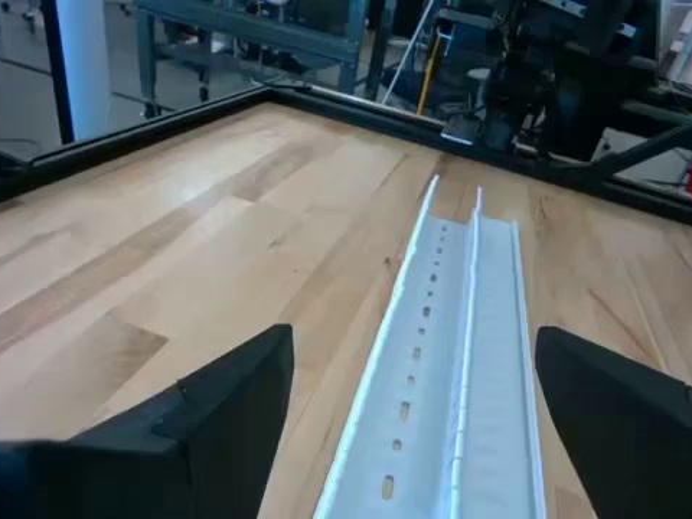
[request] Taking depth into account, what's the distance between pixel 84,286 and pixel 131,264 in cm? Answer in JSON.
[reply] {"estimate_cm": 3.5}
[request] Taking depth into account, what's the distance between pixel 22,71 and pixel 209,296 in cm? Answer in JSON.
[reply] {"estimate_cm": 347.2}
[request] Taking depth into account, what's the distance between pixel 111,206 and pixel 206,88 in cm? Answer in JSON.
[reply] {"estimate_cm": 300.0}
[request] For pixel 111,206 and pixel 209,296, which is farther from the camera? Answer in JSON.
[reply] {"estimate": "pixel 111,206"}
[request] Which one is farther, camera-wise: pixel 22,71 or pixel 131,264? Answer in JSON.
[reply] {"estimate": "pixel 22,71"}
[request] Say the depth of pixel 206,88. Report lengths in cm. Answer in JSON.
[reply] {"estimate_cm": 310.3}
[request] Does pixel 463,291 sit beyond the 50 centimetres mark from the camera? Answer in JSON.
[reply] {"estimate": false}
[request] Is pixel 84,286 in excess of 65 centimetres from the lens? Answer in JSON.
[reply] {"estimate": false}
